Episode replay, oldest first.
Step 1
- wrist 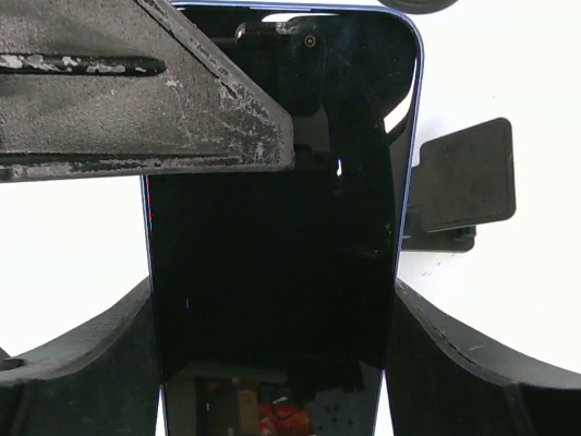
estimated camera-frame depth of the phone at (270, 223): 11.6cm
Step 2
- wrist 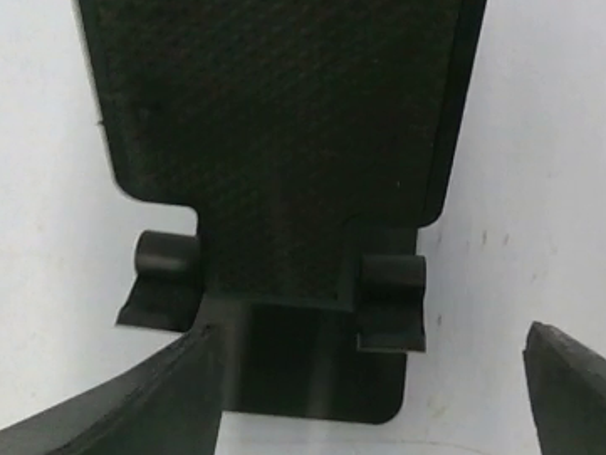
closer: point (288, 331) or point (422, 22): point (422, 22)
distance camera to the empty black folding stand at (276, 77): 11.6cm
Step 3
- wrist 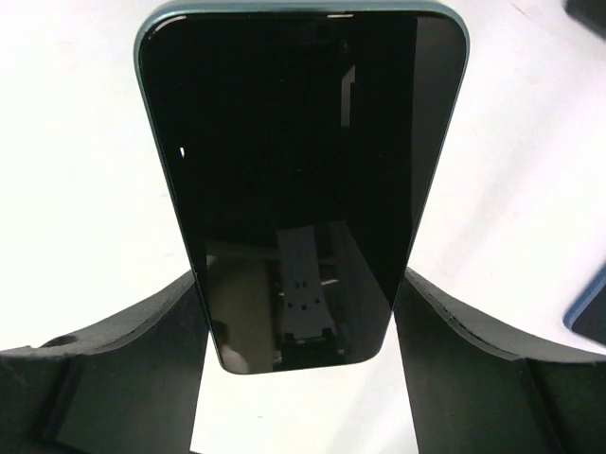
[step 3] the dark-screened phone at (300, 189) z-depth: 9.0cm
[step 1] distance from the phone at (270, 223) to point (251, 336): 3.5cm
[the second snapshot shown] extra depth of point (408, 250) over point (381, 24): 8.9cm
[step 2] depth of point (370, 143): 12.3cm
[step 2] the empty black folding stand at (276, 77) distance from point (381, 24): 2.0cm
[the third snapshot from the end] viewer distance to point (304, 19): 10.3cm
